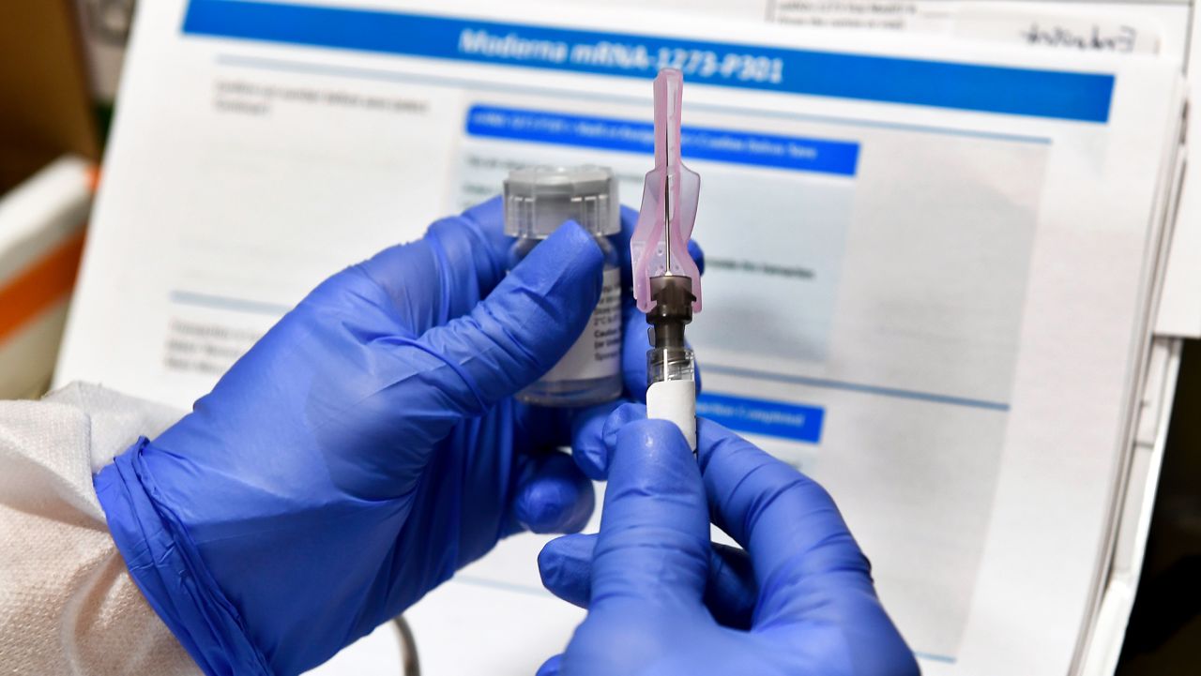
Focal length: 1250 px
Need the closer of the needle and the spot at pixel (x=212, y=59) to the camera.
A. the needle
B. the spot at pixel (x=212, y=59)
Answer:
A. the needle
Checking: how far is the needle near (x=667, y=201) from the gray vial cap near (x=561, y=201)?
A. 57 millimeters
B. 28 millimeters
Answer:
B. 28 millimeters
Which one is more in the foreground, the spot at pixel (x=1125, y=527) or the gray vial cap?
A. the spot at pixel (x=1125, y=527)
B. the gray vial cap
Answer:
B. the gray vial cap
